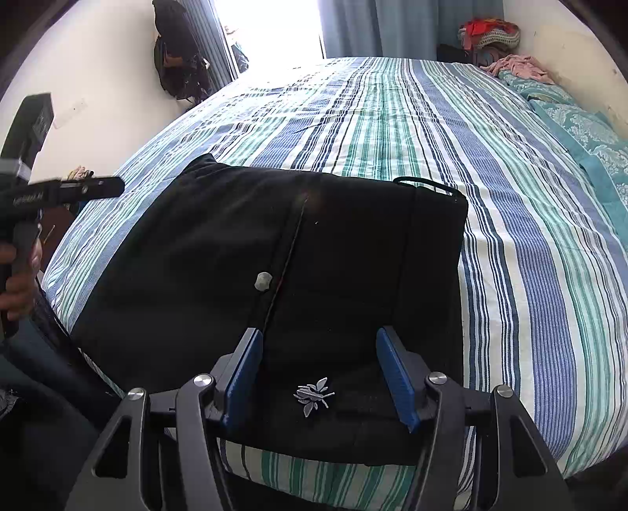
Operator: Of pixel (402, 213) and pixel (390, 336), which one is farther from the camera?
Robot: Pixel (402, 213)
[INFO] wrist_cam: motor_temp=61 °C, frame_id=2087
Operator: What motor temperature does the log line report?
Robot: 61 °C
Operator: Depth check: is the bed at (510, 196) in front of the brooch at (313, 394) from the camera's point of view? Reply YES or NO.
Robot: NO
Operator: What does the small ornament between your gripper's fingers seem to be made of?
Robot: It seems to be made of silver-coloured metal.
Operator: Identify whichever of pixel (311, 338) and pixel (508, 274) lies farther from the camera.
Robot: Pixel (508, 274)
Operator: Figure out the depth difference between pixel (308, 212) and the closer pixel (254, 407)
Robot: 4.5 cm
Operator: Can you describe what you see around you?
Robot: I'm looking at a bed with a striped cover, and a flat black item with a small leafy or insect-like ornament is lying on it. Curtains hang by a bright opening at the back, and a few pieces of fabric are piled at the far corner. A second gripper, held by a person, is partly visible at the left.
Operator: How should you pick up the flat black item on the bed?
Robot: Pinch an edge and lift gently.
